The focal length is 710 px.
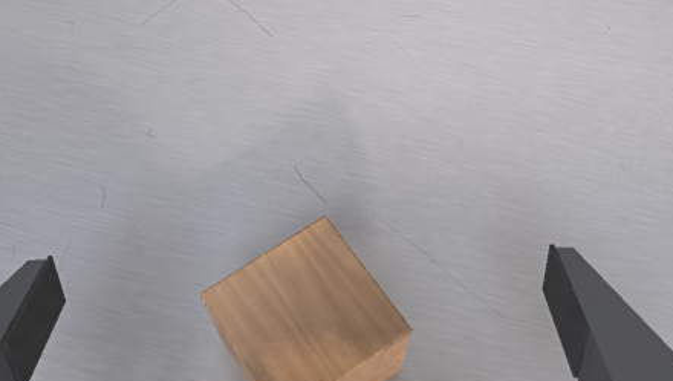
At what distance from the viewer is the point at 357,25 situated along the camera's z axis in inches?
10.99

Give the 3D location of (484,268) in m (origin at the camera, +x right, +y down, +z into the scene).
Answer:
(0.048, 0.025, 0.231)

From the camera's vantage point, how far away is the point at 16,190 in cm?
24.4

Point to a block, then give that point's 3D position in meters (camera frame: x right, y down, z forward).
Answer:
[308, 329], at (-0.007, 0.035, 0.181)

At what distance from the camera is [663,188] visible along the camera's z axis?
0.803ft

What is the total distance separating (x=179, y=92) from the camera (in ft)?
0.864

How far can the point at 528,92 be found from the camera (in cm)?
26.4

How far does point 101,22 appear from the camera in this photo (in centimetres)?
27.9

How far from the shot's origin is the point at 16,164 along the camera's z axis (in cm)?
24.9

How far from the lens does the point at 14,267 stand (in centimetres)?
23.1

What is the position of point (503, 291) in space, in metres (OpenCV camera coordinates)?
(0.053, 0.032, 0.227)
